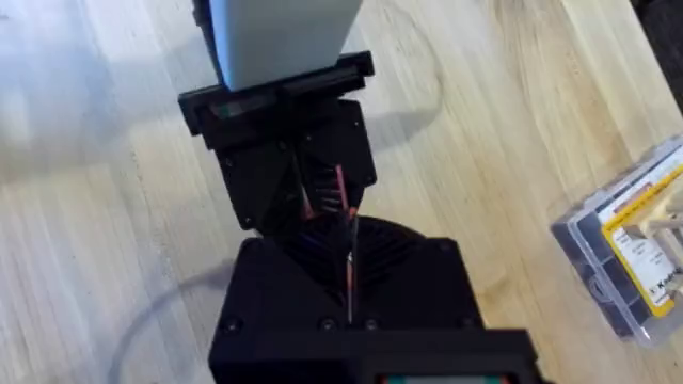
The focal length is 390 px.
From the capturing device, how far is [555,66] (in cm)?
41.3

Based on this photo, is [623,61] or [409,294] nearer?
[409,294]

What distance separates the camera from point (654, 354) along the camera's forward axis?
1.253 feet

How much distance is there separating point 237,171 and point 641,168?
0.383 meters

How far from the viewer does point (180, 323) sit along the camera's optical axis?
310 mm

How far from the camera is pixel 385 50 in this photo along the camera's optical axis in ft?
1.240

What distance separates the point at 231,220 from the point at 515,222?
0.265m

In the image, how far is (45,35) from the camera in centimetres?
32.3

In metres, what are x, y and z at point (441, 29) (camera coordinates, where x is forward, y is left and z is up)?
(0.394, -0.096, 0.159)

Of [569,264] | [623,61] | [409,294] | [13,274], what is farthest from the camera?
[623,61]

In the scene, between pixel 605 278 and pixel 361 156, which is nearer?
pixel 361 156

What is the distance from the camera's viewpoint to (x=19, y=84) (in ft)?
1.029

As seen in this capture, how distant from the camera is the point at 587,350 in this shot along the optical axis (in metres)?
0.369

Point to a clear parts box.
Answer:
(631,251)

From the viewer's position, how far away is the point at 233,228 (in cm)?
32.7

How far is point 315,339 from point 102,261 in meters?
0.275

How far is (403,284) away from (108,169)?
287mm

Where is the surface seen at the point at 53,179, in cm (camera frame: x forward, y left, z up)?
(30.8, 23.1, 0.5)
